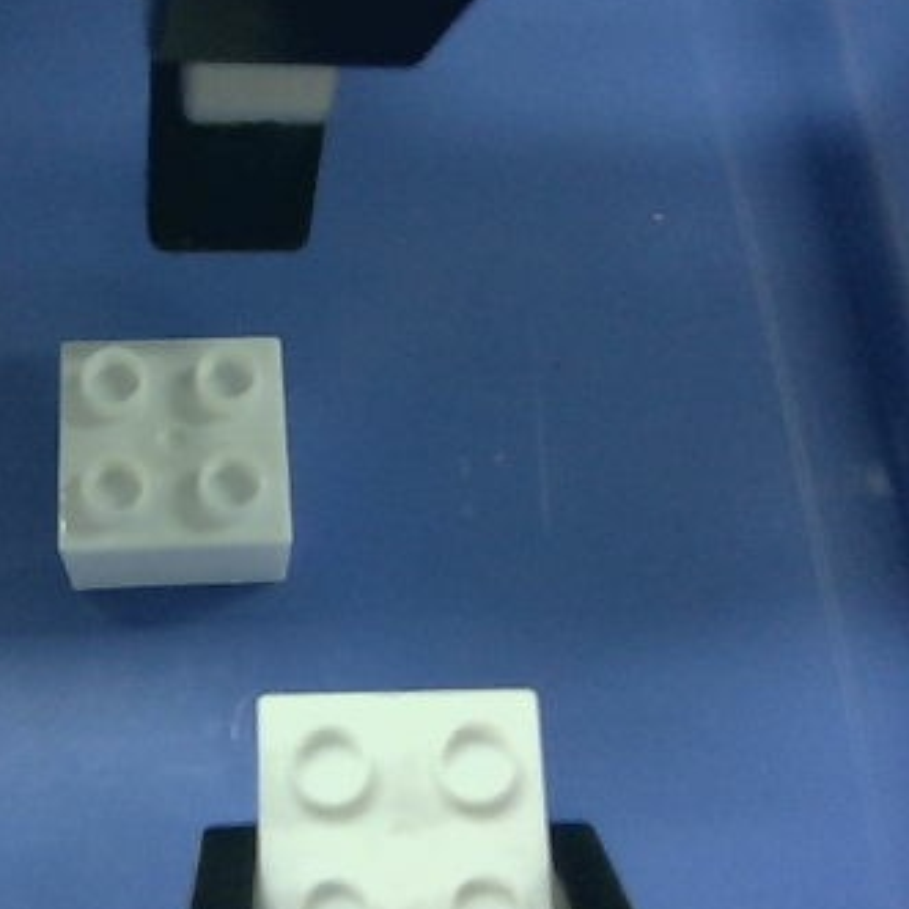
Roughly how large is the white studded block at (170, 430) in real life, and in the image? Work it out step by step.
True size ~ 3.5 cm
Endpoints: (168, 341), (176, 582)
Size in the image = sqrt((176 - 168)**2 + (582 - 341)**2) = 241 px
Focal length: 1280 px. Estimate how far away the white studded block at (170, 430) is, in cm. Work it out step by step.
Distance from the camera = focal length * true size / size in the image = 1280 * 3.5 / 241 = 18.6 cm
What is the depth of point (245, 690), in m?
0.187
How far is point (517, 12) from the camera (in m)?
0.236
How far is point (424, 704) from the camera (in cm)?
14.3
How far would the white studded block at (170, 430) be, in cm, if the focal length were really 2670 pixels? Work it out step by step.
Distance from the camera = focal length * true size / size in the image = 2670 * 3.5 / 241 = 38.8 cm
